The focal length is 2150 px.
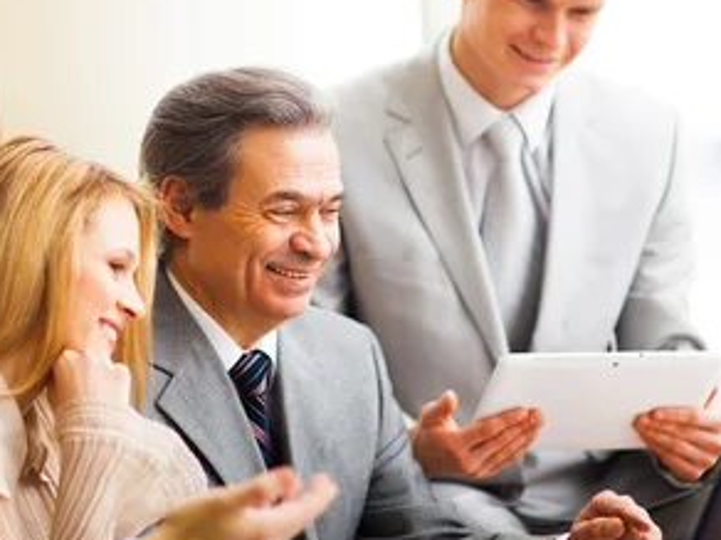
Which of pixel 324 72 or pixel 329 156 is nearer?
pixel 329 156

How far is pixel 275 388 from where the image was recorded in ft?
9.70

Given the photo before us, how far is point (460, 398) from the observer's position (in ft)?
12.3

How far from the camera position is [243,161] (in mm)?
2932

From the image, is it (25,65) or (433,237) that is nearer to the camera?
(433,237)

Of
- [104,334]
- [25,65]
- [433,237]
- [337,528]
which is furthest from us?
[25,65]

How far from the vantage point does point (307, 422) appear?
2.94 metres

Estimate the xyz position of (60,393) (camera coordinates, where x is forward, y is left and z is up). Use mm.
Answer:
(2367, 330, -136)

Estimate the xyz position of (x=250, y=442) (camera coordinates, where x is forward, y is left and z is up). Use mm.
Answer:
(2860, 146, -229)

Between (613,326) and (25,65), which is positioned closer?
(613,326)

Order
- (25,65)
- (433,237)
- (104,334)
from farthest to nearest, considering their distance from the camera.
(25,65) > (433,237) > (104,334)

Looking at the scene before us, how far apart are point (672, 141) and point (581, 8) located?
1.34 feet

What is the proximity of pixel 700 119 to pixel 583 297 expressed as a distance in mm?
1642

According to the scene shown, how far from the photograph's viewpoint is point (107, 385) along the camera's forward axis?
236cm

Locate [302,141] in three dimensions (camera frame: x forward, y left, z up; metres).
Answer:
(2.95, 0.08, 0.18)

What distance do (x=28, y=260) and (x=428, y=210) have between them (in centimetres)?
142

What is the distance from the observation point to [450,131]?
380 centimetres

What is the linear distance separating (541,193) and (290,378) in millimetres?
1046

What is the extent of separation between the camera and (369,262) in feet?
12.3

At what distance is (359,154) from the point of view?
12.4ft

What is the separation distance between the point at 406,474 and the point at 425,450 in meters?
0.21

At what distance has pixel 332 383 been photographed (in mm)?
3022

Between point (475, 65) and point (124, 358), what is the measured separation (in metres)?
1.32
